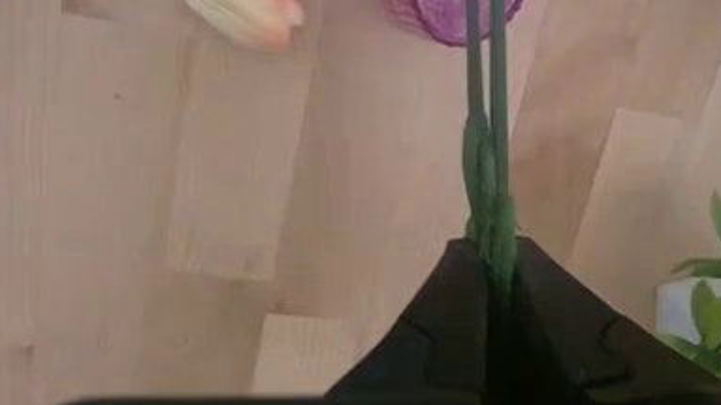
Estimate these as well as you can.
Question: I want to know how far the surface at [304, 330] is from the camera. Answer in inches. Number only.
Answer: 11.2

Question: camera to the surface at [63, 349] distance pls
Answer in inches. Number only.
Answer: 10.7

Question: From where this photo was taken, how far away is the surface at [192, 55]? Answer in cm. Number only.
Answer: 23.8

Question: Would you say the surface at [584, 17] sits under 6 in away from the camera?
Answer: No.

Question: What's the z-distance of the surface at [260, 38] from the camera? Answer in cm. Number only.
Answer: 22.0

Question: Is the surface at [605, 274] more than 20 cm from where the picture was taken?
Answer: Yes.

